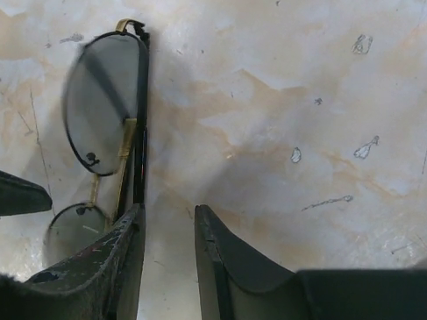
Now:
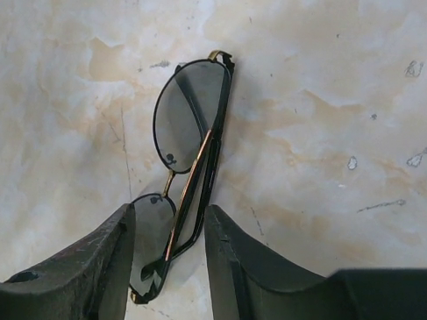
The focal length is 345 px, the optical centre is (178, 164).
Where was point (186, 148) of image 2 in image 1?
[109, 144]
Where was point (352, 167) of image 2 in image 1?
[295, 160]
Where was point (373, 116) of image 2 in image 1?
[318, 100]
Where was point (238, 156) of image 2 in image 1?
[168, 149]
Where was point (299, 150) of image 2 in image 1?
[237, 141]
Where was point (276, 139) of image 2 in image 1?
[211, 129]
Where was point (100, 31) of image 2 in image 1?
out of view
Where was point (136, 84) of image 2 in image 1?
[45, 63]
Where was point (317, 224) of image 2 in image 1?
[260, 225]
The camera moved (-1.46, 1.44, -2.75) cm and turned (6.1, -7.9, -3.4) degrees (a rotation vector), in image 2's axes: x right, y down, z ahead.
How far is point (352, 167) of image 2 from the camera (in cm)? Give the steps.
In image 1: (295, 160)
Lens distortion: small
Without the rotation = (295, 160) rotated by (-6.1, 7.9, 3.4) degrees = (351, 207)
Parallax in y = 207 - 167 = 40 px
Pixels from centre = 207 - 164 = 43 px
Depth = (focal length * move down - pixels from centre * move ahead) / parallax = (345 * 1.44 - 43 * (-2.75)) / 40 = (496.8 - (-118.25)) / 40 = 615.05 / 40 = 15.4 cm
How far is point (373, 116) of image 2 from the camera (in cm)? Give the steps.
In image 1: (318, 100)
Lens distortion: small
Without the rotation = (318, 100) rotated by (-6.1, 7.9, 3.4) degrees = (377, 145)
Parallax in y = 145 - 116 = 29 px
Pixels from centre = 145 - 164 = -19 px
Depth = (focal length * move down - pixels from centre * move ahead) / parallax = (345 * 1.44 - (-19) * (-2.75)) / 29 = (496.8 - 52.25) / 29 = 444.55 / 29 = 15.3 cm
